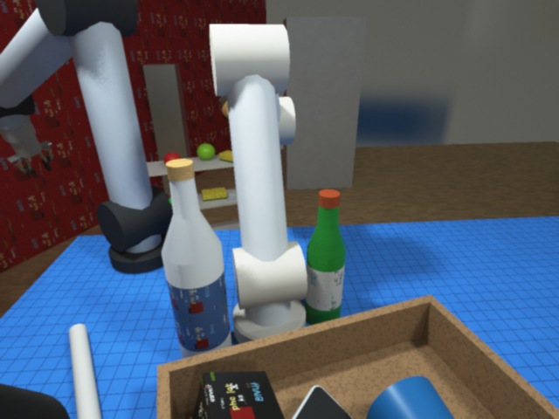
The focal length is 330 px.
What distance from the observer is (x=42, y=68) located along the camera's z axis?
2.115 feet

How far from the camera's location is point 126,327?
0.557 metres

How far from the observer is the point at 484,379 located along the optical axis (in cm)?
41.9

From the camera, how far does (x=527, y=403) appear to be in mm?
366

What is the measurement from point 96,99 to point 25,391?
50.9 centimetres

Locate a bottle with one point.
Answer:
(194, 269)

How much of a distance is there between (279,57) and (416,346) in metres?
0.467

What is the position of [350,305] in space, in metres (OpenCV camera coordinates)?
(0.128, 0.172, 0.600)

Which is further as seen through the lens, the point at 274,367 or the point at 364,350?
the point at 364,350

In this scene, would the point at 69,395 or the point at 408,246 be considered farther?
the point at 408,246

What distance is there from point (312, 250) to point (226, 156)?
3.353 feet

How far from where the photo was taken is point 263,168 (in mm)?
454

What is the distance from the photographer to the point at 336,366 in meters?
0.482

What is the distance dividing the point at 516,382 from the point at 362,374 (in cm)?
18.1

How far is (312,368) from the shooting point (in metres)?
0.475

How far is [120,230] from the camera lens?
2.097ft

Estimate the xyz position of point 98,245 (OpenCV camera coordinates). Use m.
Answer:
(-0.431, 0.086, 0.792)
